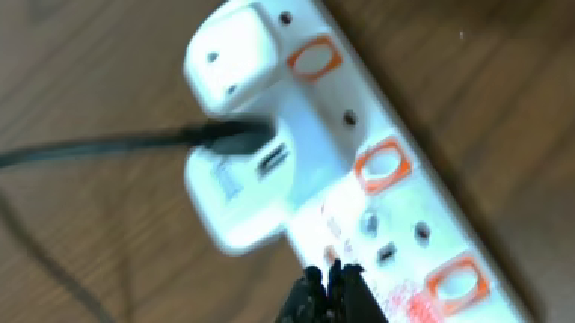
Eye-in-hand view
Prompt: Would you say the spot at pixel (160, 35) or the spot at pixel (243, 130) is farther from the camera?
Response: the spot at pixel (160, 35)

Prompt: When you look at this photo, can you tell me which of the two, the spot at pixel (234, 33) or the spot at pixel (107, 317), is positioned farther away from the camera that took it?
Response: the spot at pixel (107, 317)

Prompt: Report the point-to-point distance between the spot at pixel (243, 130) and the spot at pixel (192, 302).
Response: about 14.3 centimetres

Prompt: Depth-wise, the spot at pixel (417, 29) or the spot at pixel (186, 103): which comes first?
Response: the spot at pixel (417, 29)

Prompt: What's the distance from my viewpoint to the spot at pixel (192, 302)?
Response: about 28.4 centimetres

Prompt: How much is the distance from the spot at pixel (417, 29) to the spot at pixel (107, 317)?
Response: about 25.4 centimetres

